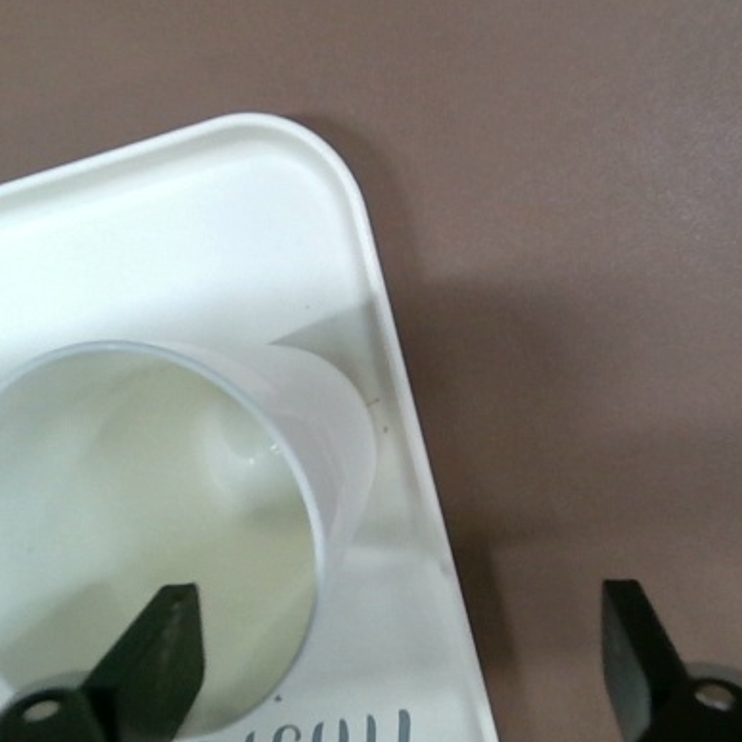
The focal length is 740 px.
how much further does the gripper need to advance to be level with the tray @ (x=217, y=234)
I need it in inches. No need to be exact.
2
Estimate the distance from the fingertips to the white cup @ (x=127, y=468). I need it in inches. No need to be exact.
3
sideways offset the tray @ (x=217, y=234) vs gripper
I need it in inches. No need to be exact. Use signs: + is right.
-2
